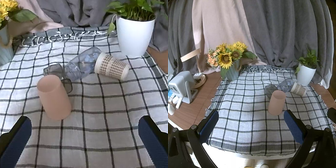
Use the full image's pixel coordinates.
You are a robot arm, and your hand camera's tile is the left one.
At its longest, the patterned paper cup at x=113, y=66 measures roughly 0.10 meters.
The camera sees the patterned paper cup at x=113, y=66 at a depth of 0.43 meters.
The patterned paper cup at x=113, y=66 is approximately 0.06 meters in width.
